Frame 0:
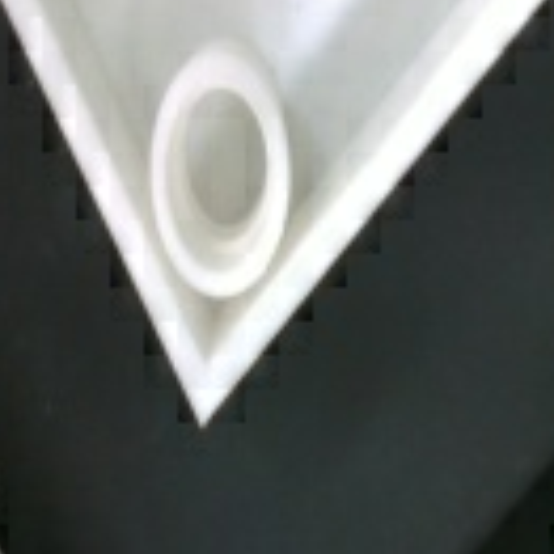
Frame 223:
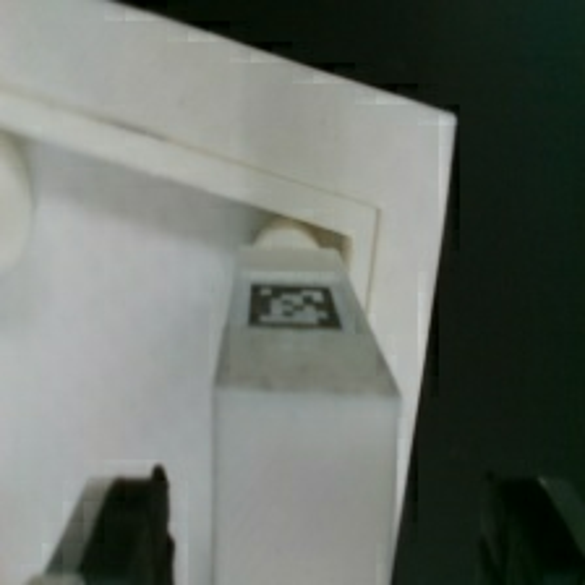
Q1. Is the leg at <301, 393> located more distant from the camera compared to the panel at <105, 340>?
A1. no

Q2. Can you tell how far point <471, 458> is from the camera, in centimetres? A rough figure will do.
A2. 17 centimetres

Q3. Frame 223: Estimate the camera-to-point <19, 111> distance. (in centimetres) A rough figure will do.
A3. 13 centimetres

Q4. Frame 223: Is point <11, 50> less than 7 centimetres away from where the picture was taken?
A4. no

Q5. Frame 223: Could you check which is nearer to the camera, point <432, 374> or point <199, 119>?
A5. point <199, 119>

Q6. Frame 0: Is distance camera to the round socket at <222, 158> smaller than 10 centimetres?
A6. no

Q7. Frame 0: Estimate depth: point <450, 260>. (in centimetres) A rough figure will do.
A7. 19 centimetres

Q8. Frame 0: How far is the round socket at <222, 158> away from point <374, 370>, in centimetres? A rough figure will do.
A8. 6 centimetres

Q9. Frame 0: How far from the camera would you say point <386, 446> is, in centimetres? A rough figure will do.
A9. 20 centimetres

